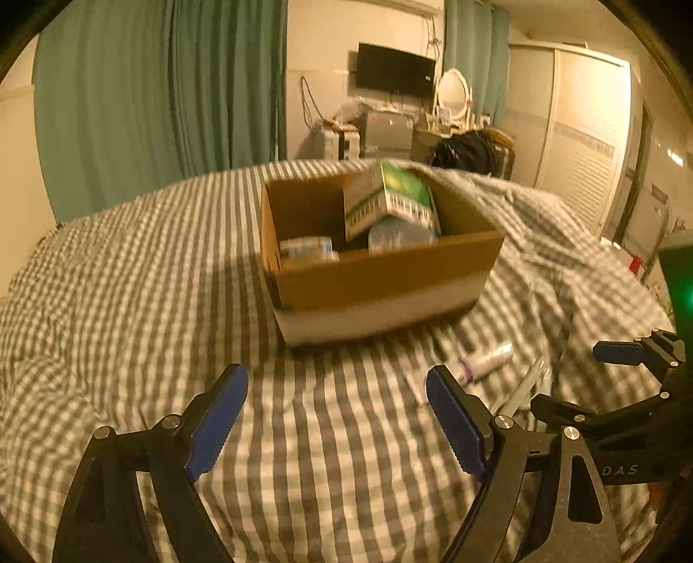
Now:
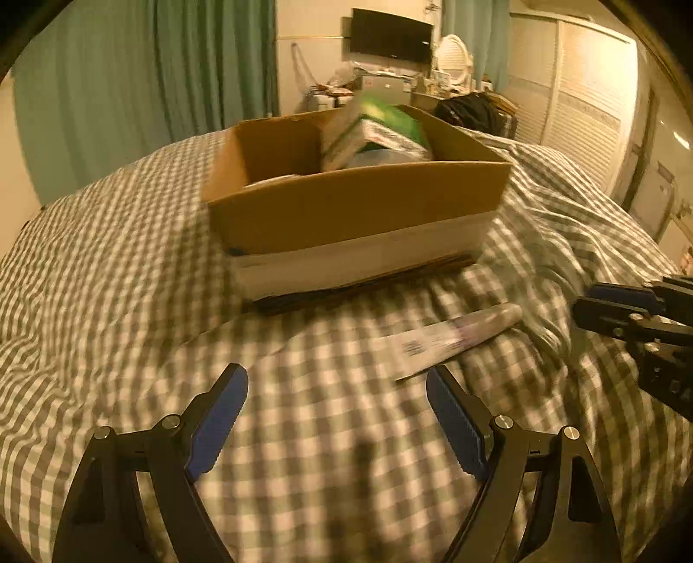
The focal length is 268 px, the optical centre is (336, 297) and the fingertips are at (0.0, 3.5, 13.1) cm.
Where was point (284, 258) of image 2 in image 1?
[321, 316]
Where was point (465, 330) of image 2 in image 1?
[463, 370]
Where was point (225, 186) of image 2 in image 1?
[269, 250]
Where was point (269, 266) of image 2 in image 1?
[306, 321]
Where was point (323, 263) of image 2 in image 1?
[350, 320]
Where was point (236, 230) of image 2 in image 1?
[285, 292]
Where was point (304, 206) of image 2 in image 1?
[342, 281]
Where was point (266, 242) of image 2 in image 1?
[309, 305]
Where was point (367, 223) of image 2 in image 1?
[387, 290]
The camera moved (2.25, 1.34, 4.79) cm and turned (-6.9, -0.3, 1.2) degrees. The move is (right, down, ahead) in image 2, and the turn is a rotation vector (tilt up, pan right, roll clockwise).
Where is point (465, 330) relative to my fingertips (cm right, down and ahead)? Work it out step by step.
Same point in image 1: (463, 370)
Lens distortion: too large to triangulate
Depth by eye ≈ 17.4 cm
Right of the camera ≈ 9.2 cm
Down from the camera ≈ 2.4 cm
From the fingertips = (right, down, depth) - fingertips = (9.2, 2.4, 17.4) - (0.0, 3.5, 13.1) = (9.2, -1.1, 4.3) cm
Between the fingers? no
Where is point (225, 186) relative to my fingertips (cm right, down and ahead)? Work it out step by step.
Same point in image 1: (269, 250)
Lens distortion: too large to triangulate
Depth by eye ≈ 16.7 cm
Right of the camera ≈ -8.0 cm
Down from the camera ≈ -7.9 cm
From the fingertips = (right, down, depth) - fingertips = (-8.0, -7.9, 16.7) - (0.0, 3.5, 13.1) = (-8.0, -11.4, 3.6) cm
Between the fingers? no
